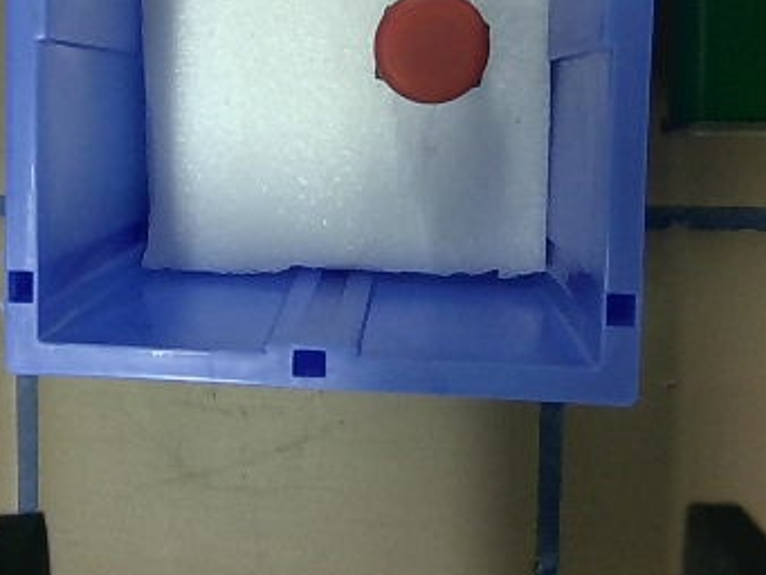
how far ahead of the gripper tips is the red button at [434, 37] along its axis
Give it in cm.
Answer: I'd say 19.5 centimeters.
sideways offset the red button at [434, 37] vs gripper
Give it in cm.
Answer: Best guess: 3.8 centimeters to the right.
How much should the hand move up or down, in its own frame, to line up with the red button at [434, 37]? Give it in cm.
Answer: You'd move 7.8 centimeters up.
